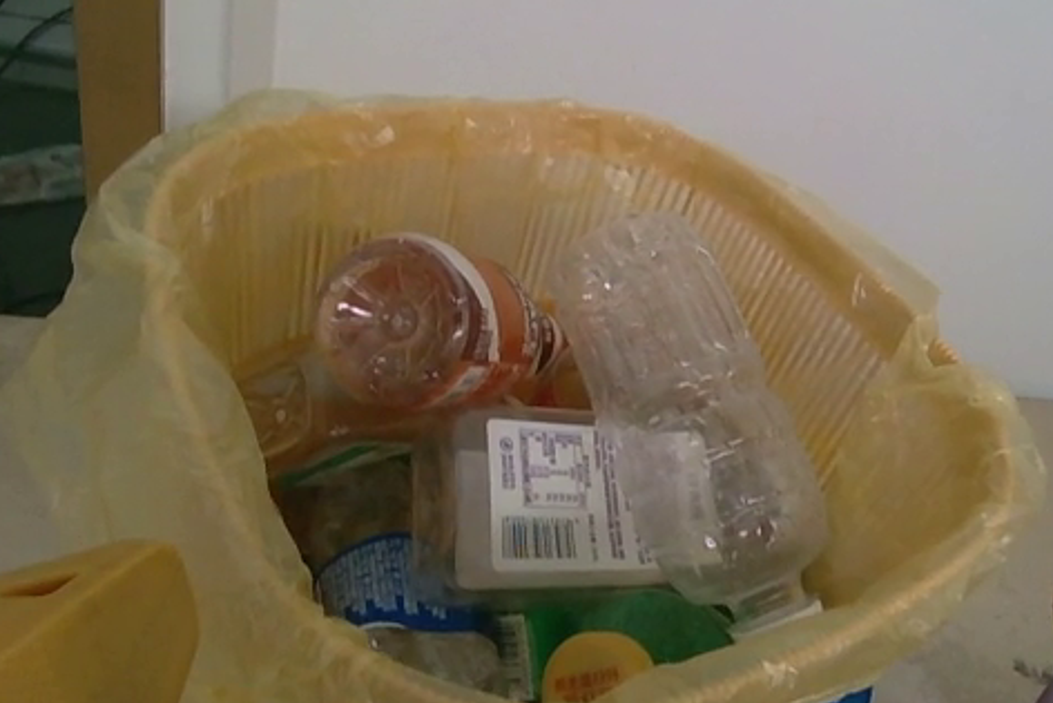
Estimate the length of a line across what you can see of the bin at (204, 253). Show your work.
True span ≈ 28.7 cm
Edges: (18, 437), (1035, 455)
Span in pixels = √((1035 - 18)² + (455 - 437)²) = 1017 px
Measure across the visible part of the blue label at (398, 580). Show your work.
True span ≈ 3.3 cm
Edges: (398, 534), (398, 626)
Span in pixels = 626 - 534 = 92 px
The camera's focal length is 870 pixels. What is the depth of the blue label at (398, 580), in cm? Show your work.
Distance from the camera = focal length × true span / span in pixels = 870 × 3.3 / 92 = 31.2 cm
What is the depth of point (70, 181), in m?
1.855
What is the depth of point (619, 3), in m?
0.554
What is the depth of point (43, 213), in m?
1.800
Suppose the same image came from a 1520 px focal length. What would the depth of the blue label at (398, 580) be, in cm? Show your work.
Distance from the camera = focal length × true span / span in pixels = 1520 × 3.3 / 92 = 54.5 cm
